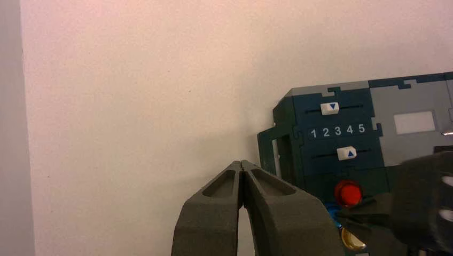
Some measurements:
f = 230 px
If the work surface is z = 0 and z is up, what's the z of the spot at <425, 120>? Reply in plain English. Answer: Its height is 8.5 cm.
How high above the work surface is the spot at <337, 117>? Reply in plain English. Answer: It's 8.8 cm up.
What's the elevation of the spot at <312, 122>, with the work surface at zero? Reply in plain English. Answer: Its height is 8.8 cm.
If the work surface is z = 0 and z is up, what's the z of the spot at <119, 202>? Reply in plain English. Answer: It's 0.0 cm up.
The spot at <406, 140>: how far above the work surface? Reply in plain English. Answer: Its height is 8.6 cm.
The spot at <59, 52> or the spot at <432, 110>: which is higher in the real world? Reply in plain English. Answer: It's the spot at <432, 110>.
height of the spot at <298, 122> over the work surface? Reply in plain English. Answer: It's 8.8 cm up.
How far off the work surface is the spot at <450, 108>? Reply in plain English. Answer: It's 8.5 cm up.
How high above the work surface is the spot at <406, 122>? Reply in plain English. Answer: Its height is 8.6 cm.
